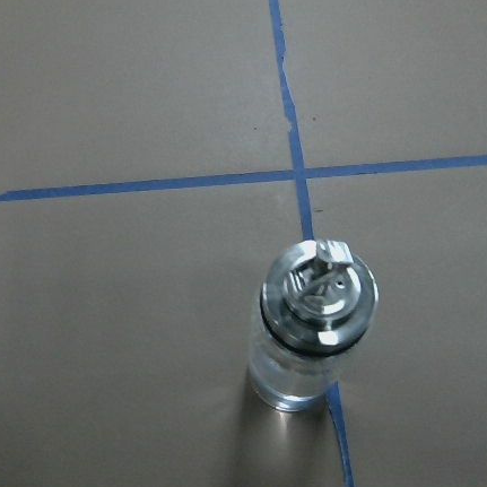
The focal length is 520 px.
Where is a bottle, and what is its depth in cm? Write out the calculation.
Location: (314, 309)
Endpoints: (260, 294), (348, 349)
Span in pixels = sqrt((348 - 260)**2 + (349 - 294)**2) = 104 px
Real span ~ 4.6 cm
Distance from the camera = focal length * real span / span in pixels = 520 * 4.6 / 104 = 23.0 cm
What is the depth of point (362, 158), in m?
0.458
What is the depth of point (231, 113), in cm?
48.3
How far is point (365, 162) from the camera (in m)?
0.457
